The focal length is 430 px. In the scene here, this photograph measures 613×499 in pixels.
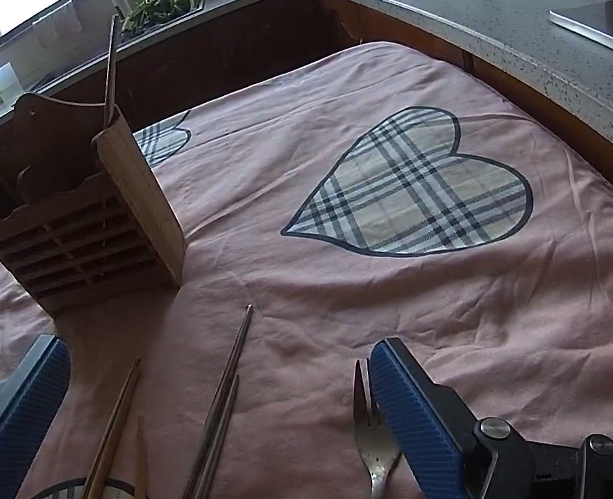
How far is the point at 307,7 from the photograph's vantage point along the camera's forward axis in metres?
1.201

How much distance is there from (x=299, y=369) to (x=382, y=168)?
194mm

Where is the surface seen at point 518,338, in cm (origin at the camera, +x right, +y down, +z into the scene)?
(12.0, 5.0, 21.5)

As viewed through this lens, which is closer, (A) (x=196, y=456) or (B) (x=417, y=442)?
(B) (x=417, y=442)

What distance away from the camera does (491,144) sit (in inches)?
13.34

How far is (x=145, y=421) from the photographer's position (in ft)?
0.791

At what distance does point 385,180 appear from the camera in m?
0.350

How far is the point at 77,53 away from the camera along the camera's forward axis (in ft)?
5.131

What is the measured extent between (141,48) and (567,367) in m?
1.385

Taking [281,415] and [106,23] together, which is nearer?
[281,415]

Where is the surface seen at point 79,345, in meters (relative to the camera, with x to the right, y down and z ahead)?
(-0.181, 0.081, 0.308)

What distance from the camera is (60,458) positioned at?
0.746ft

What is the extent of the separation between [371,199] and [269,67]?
1131 millimetres

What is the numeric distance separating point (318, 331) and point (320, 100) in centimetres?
33.8

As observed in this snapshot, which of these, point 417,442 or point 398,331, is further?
point 398,331

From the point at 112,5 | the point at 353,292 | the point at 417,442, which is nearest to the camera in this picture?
the point at 417,442

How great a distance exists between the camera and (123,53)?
1175 millimetres

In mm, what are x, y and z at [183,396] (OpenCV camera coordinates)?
(-74, 94, 251)

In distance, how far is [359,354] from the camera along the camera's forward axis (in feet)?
0.800

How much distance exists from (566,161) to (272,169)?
0.277 metres

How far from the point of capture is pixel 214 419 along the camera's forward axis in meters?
0.233

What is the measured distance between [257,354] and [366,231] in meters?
0.122

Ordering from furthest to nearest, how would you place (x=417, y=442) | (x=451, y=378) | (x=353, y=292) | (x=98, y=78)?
(x=98, y=78), (x=353, y=292), (x=451, y=378), (x=417, y=442)
